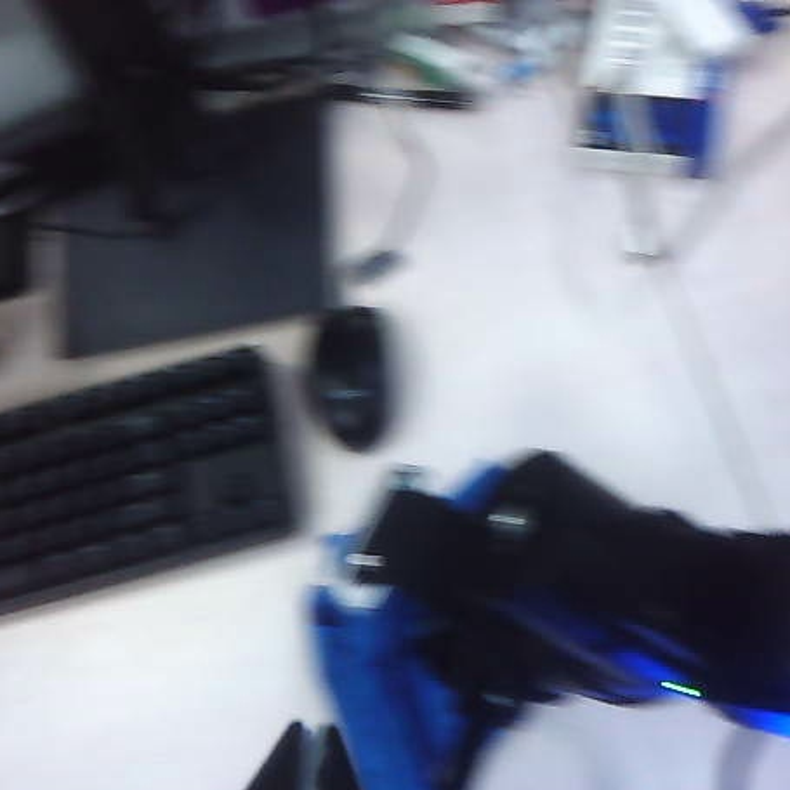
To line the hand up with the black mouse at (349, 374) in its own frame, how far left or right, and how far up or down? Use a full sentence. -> To center the black mouse at (349, 374) on the tool axis, the gripper moves 0.8 inches left and 5.8 inches down.
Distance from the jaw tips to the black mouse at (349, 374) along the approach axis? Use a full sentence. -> For the fingertips to be even with the black mouse at (349, 374), the arm must advance 16.1 inches.
